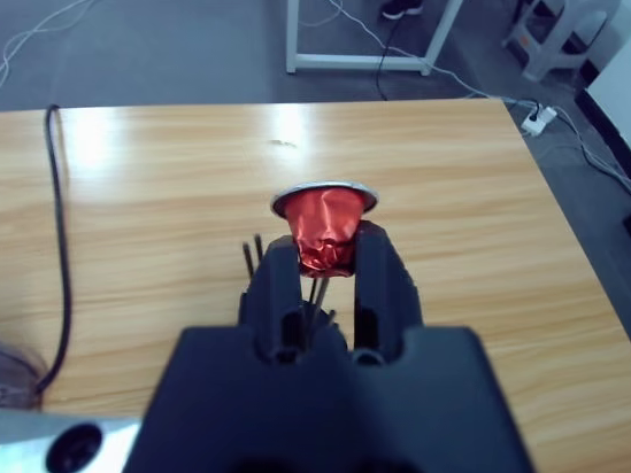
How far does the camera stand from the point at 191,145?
1.468 ft

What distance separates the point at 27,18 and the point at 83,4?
270 mm

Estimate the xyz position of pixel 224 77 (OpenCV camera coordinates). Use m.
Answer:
(-0.414, -0.727, 1.598)

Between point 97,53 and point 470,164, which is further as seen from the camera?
point 97,53

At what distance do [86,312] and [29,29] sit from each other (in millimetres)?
2014

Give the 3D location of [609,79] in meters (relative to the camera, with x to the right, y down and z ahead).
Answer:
(1.439, -0.770, 1.620)

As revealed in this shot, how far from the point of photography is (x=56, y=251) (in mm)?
364

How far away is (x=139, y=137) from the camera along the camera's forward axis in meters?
0.445

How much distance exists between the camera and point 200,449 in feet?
0.138

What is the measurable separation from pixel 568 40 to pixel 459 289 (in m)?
2.208

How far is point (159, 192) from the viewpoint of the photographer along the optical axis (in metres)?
0.410

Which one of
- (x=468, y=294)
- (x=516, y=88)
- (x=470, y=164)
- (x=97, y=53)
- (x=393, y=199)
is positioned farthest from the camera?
(x=516, y=88)

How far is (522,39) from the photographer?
1.882m

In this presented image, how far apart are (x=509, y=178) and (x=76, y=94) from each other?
1.689m

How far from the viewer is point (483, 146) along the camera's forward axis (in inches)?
19.69

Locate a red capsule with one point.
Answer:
[325,225]

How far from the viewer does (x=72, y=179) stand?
1.335 ft

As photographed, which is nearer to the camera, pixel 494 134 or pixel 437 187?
pixel 437 187
